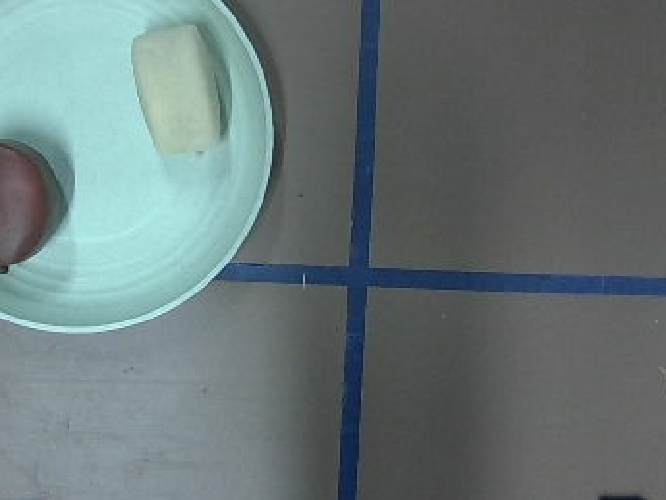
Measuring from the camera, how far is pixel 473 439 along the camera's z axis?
0.499 metres

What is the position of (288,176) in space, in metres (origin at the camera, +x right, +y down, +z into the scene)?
(-0.024, -0.039, 0.474)

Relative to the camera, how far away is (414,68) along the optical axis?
1.554ft

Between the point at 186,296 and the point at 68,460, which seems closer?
the point at 186,296

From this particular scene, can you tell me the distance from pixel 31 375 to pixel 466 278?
240 mm

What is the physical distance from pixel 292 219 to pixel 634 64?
0.198 m

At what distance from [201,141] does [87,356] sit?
135 mm

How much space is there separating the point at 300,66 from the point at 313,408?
7.24 inches

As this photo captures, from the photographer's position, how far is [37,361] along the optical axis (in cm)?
47.4

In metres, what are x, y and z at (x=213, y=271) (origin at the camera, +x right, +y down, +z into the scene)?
(-0.061, 0.011, 0.451)

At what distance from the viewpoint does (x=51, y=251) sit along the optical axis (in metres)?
0.464

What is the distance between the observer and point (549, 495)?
506 millimetres

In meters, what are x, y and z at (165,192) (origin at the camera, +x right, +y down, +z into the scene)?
(-0.089, -0.031, 0.467)

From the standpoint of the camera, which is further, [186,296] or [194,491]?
[194,491]

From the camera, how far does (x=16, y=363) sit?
0.474 meters

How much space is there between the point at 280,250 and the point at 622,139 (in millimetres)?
191

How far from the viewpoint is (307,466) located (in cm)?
49.3

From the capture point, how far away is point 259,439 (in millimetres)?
489

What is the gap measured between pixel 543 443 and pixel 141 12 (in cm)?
31.6

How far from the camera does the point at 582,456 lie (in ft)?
1.658
